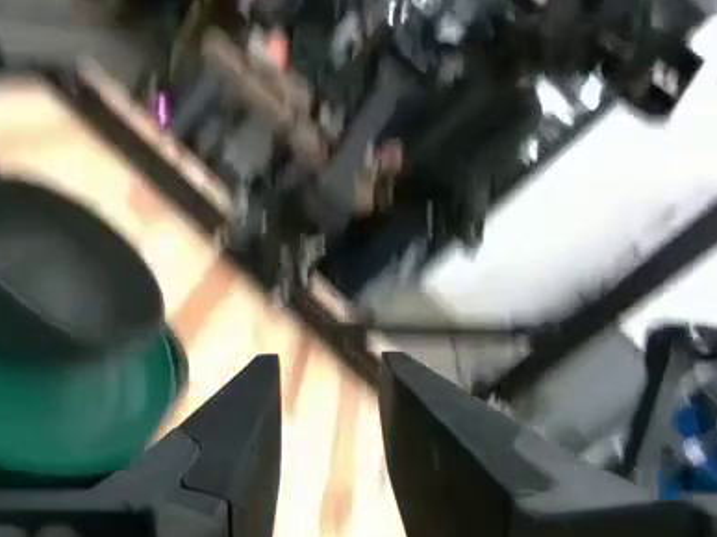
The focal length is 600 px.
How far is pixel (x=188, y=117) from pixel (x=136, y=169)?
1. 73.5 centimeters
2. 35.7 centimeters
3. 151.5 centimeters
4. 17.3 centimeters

3.

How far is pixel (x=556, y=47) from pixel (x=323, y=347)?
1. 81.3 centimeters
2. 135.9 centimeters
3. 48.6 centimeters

3.

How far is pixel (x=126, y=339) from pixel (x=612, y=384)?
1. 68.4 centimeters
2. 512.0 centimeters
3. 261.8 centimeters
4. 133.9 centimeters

3.

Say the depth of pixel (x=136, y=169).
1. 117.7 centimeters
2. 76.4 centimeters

2.

